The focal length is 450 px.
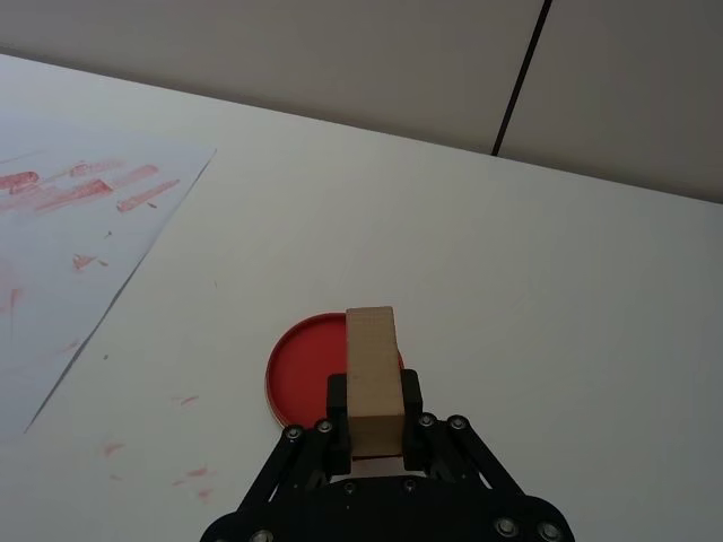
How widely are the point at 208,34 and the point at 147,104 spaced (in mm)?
73

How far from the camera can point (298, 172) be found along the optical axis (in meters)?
0.313

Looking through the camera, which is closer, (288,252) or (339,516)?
(339,516)

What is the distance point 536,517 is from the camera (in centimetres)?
9.6

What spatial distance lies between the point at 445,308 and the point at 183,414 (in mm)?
149

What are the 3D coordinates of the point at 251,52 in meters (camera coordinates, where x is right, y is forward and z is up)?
(-0.089, 0.349, 0.173)

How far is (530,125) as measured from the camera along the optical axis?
0.340m

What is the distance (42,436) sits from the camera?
20.4 cm

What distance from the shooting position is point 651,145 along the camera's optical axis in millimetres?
331

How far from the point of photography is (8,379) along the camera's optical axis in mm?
218

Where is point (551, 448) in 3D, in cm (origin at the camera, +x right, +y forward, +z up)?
(9.2, 21.5, -8.7)

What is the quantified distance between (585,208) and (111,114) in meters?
0.358

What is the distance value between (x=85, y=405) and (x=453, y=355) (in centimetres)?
18.6

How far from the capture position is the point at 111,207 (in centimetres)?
28.3

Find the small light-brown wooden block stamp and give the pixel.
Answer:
(372,373)

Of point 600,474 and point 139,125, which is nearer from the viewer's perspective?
point 600,474

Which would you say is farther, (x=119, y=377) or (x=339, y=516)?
(x=119, y=377)

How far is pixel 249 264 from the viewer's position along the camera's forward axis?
26.5cm
